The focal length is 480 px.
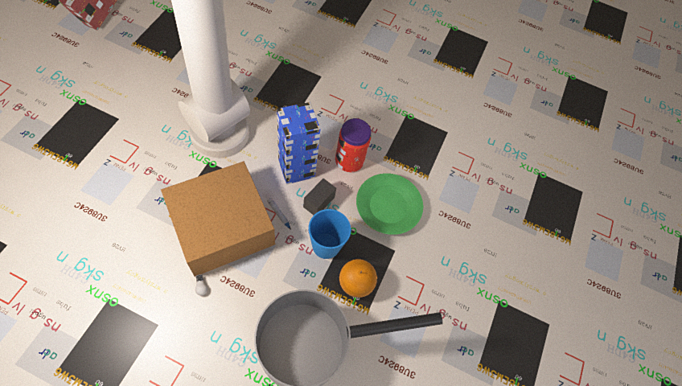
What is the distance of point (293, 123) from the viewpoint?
924mm

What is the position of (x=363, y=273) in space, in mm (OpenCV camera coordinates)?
(43, 158, 935)

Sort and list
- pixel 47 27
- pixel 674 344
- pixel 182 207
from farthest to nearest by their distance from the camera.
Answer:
pixel 47 27 > pixel 674 344 > pixel 182 207

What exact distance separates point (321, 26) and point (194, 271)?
29.81 inches

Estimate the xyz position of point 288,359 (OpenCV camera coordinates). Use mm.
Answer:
(-100, 317, 910)

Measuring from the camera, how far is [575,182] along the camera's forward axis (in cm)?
116.9

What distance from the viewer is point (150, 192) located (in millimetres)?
1042

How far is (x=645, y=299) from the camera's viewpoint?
1047 mm

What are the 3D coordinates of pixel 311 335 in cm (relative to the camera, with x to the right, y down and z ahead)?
(-5.7, 27.9, 93.5)

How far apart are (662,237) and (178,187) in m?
1.098

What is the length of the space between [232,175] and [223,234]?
13.0cm

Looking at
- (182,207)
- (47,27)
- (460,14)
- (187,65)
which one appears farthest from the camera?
(460,14)

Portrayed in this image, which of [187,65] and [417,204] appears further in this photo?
[417,204]

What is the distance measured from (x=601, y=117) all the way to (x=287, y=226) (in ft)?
2.902

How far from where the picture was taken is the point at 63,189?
1.024 metres

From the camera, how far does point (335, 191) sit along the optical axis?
105.5 centimetres

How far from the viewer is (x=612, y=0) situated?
4.909 feet

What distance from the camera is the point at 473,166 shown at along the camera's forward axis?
1159mm

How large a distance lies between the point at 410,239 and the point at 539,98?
56.4 centimetres

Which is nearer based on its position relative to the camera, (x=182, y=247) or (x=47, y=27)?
(x=182, y=247)

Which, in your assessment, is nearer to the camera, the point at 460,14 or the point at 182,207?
the point at 182,207

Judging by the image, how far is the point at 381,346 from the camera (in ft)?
3.094

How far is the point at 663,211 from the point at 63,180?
138.5 cm
